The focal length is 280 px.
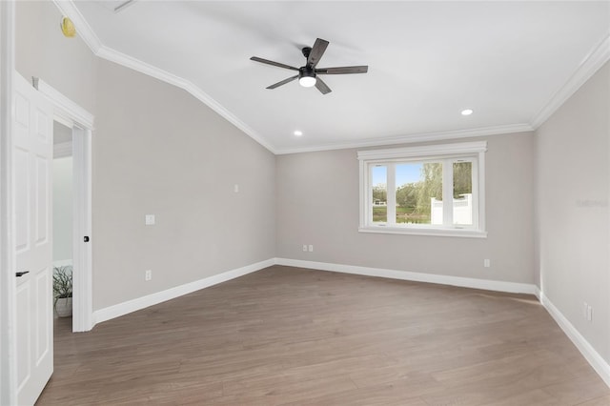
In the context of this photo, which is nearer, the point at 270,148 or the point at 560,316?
the point at 560,316

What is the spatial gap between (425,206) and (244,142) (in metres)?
3.38

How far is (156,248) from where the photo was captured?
3.70 metres

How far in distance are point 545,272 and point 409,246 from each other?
177 cm

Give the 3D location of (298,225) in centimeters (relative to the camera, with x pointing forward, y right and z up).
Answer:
(579, -13, -46)

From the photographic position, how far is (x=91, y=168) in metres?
2.96

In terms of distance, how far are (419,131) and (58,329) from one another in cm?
528

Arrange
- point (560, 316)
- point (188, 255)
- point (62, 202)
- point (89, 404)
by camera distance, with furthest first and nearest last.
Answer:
point (62, 202) > point (188, 255) > point (560, 316) > point (89, 404)

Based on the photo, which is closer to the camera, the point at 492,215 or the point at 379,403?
the point at 379,403

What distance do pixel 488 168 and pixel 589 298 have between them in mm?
2296

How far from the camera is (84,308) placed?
2.91 meters

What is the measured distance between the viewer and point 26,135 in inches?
70.3

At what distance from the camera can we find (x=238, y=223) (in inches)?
197

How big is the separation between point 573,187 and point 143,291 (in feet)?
15.8

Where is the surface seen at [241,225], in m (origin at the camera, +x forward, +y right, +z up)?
(5.07, -1.14, -0.40)

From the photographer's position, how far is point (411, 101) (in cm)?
368

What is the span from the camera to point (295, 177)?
5.82 metres

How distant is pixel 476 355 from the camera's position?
2428mm

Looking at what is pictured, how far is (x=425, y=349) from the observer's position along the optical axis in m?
2.53

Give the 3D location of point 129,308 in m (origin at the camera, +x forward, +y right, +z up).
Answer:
(3.38, -2.10, -1.26)

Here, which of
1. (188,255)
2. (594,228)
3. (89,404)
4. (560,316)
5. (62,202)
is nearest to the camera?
(89,404)

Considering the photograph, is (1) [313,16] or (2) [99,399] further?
(1) [313,16]

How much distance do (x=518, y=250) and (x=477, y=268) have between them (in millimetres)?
585
